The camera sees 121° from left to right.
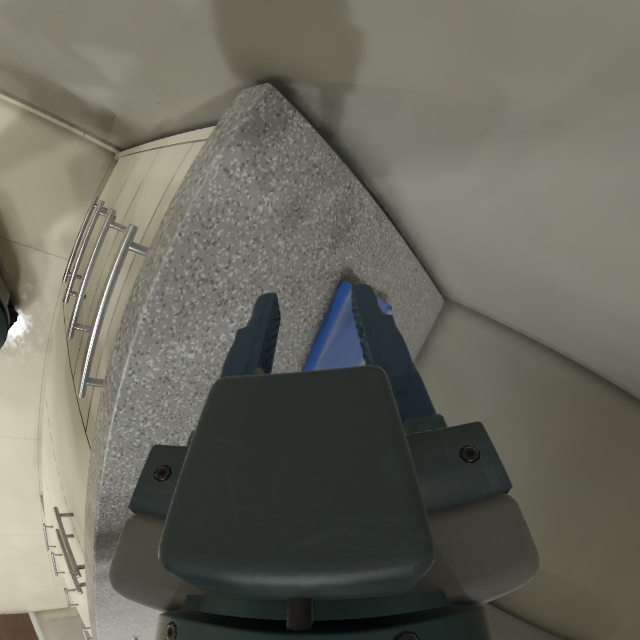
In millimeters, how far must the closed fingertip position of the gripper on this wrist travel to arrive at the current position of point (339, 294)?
155

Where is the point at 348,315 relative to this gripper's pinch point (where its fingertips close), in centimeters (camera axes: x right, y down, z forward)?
(3.7, 0.5, 19.1)

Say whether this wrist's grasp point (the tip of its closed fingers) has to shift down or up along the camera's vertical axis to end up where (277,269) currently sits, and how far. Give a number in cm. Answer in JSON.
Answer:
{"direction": "up", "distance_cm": 3.4}

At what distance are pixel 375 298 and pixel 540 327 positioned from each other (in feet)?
1.533

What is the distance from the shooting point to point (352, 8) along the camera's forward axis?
8.9cm

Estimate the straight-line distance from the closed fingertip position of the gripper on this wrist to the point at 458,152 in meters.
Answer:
0.144

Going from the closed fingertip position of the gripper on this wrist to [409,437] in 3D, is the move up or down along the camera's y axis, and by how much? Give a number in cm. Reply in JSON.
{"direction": "down", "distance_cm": 3.6}

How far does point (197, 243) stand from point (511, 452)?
2.247 ft

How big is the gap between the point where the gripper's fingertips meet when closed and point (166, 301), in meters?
0.108

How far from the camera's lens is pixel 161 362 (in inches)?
8.22

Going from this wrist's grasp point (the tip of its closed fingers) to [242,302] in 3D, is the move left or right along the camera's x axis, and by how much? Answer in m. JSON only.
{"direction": "left", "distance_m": 0.062}

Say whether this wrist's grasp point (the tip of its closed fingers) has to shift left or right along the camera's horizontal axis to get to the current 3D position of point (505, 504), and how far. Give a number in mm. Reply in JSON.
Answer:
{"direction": "right", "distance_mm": 37}

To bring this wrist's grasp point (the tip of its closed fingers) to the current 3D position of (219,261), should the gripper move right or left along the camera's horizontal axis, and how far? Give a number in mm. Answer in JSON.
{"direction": "left", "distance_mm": 72}

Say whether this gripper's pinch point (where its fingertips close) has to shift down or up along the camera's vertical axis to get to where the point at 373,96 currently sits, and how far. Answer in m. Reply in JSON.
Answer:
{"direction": "up", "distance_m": 0.136}

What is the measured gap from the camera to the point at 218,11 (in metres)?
0.109

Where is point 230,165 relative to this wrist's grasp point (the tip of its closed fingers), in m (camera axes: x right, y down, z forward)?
(-0.059, -0.096, 0.014)

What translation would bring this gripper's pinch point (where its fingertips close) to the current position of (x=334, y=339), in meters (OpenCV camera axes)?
(0.020, 0.033, 0.190)

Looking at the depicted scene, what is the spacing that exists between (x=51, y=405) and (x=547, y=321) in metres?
1.147

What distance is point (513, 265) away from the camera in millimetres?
292

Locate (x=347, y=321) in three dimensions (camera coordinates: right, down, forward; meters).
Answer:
(0.033, 0.002, 0.364)
